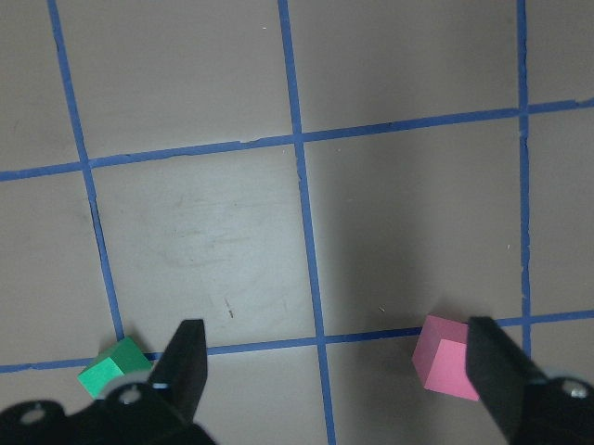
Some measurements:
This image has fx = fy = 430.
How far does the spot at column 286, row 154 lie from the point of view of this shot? ~18.5in.
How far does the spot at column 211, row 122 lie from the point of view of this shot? ~18.3in.
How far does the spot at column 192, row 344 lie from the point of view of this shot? ~5.0in.
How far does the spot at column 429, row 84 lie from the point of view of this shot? ~17.8in.
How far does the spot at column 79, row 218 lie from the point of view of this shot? ~19.3in.
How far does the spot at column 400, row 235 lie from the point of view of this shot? ~19.1in.
